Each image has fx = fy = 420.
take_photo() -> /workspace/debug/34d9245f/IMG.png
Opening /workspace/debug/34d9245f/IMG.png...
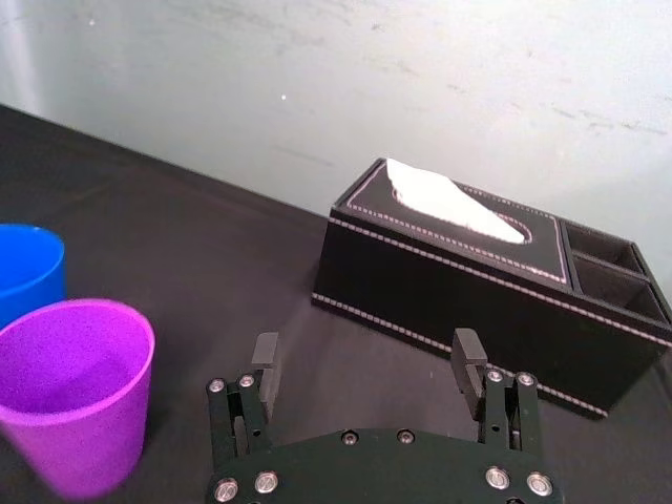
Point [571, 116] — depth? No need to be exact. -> 22 inches
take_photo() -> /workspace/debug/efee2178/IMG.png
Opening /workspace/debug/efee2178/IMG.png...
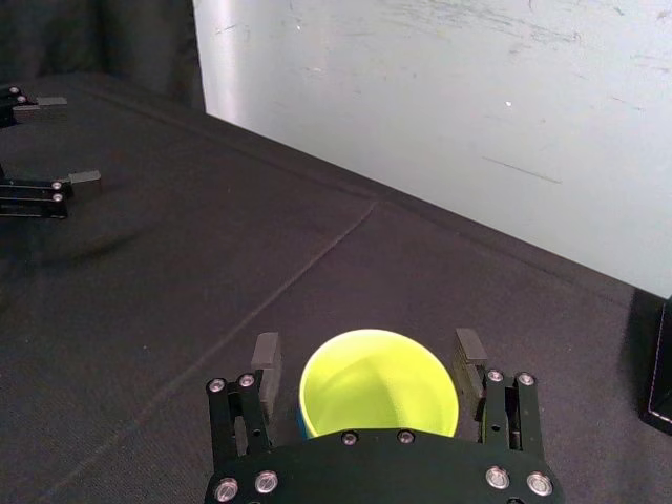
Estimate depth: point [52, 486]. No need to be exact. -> 8 inches
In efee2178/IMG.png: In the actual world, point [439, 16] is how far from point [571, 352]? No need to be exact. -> 20 inches
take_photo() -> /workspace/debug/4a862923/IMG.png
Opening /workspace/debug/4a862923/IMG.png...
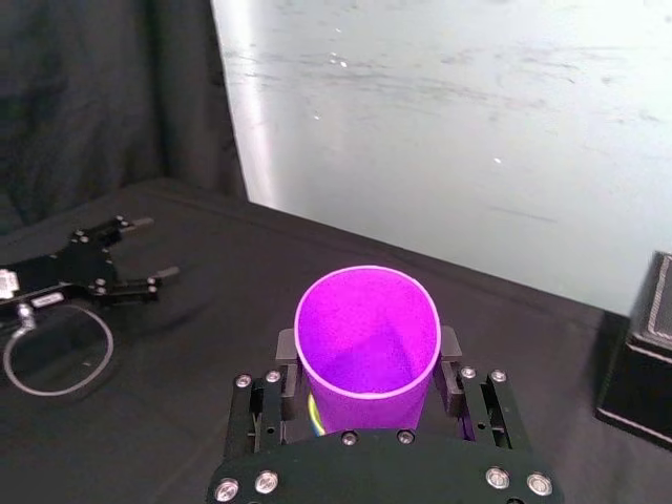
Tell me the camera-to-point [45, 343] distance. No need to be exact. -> 18 inches
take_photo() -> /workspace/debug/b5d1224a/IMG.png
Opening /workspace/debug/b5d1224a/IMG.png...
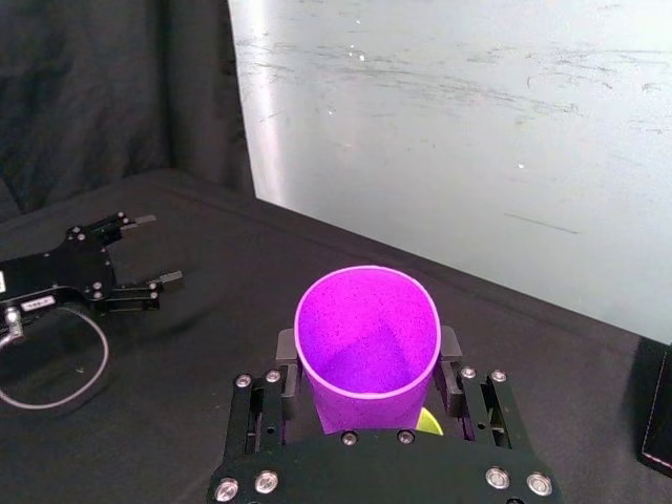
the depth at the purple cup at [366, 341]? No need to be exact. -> 8 inches
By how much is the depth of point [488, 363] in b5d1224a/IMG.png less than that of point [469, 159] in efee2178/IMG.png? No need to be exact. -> 11 inches
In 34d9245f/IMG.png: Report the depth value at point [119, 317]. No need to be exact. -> 8 inches
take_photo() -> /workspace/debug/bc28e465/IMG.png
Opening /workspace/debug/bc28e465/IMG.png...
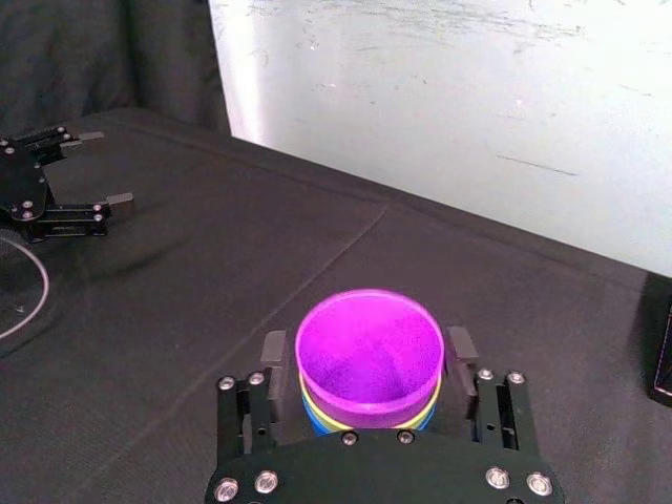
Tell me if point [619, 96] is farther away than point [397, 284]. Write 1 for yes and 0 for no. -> 1
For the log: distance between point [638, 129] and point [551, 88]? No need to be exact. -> 5 inches
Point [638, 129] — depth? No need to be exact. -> 21 inches
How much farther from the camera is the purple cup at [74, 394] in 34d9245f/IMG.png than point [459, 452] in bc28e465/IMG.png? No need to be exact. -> 4 inches
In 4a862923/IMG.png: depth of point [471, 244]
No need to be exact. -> 32 inches
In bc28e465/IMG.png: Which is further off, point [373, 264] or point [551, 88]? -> point [551, 88]
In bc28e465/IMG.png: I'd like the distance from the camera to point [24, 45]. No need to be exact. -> 24 inches
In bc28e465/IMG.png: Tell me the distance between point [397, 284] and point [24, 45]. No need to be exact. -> 26 inches
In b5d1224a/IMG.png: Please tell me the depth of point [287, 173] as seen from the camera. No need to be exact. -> 41 inches
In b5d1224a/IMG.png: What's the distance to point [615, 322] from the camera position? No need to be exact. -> 27 inches
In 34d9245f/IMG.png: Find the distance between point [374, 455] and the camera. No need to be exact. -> 5 inches
